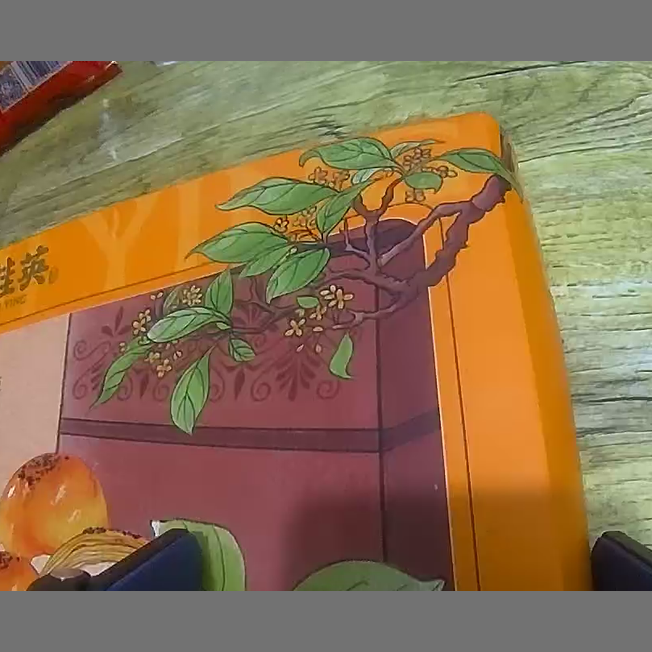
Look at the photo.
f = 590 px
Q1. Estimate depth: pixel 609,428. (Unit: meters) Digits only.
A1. 0.153

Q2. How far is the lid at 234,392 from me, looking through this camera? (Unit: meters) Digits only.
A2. 0.150

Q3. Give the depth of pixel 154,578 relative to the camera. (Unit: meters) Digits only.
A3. 0.108

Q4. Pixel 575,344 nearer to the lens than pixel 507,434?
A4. no

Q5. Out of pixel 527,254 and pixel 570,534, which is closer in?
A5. pixel 570,534

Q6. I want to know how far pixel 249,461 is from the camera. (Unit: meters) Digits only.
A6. 0.142

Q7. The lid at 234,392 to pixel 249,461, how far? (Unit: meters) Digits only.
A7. 0.019

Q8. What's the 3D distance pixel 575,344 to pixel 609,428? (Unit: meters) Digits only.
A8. 0.029

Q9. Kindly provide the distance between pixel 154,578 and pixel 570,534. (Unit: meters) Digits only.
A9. 0.086

